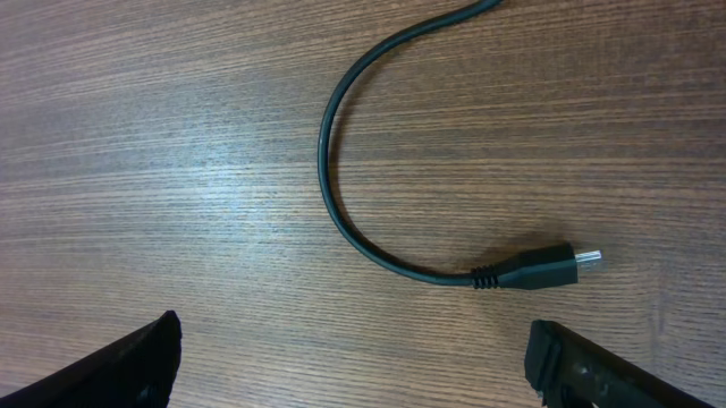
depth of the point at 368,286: 0.191 metres.
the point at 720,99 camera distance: 0.148 metres.
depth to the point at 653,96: 0.154 metres.
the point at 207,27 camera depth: 0.221 metres.
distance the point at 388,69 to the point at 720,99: 0.140 metres.
